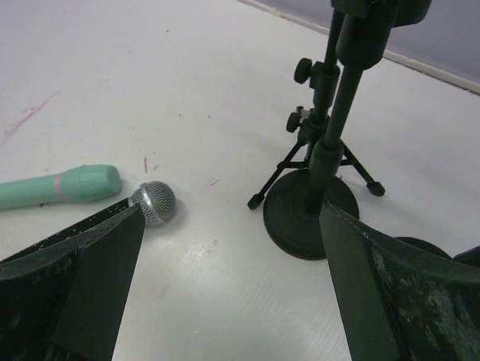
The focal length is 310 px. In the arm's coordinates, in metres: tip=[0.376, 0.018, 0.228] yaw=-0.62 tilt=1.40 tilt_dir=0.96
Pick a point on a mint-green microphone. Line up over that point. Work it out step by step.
Mint-green microphone: at (87, 182)
Going straight down, the gripper lands at: (252, 290)
Error right in the image ≈ -0.192 m
Error up in the image ≈ 0.120 m
Image right, in the arm's axes = (cos(yaw), sin(yaw)) = (cos(-0.62), sin(-0.62)) = (0.814, -0.581)
Image up, in the arm's axes = (-sin(yaw), cos(yaw)) = (0.581, 0.814)
Move = error right × image right + error up × image up = -0.192 × (0.814, -0.581) + 0.120 × (0.581, 0.814) = (-0.087, 0.209) m
New position = tip + move = (0.376, 0.018) + (-0.087, 0.209) = (0.289, 0.227) m
Length of the move = √((-0.087)² + 0.209²) = 0.226 m
Lined up to begin with (within 0.02 m)? 0.226 ≥ 0.02, so no
